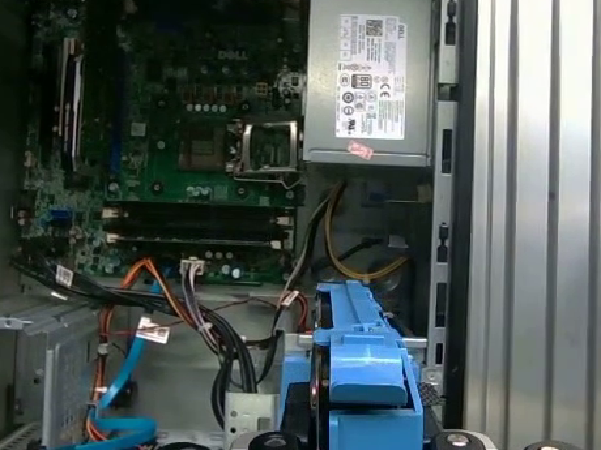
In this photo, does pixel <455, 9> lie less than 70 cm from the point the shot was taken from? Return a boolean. True
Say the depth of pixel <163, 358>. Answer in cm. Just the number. 47.4
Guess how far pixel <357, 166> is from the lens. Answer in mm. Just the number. 328
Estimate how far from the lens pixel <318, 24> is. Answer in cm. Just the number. 31.7
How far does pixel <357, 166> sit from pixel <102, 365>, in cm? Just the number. 25.1
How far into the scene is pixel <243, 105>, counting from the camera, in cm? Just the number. 45.7
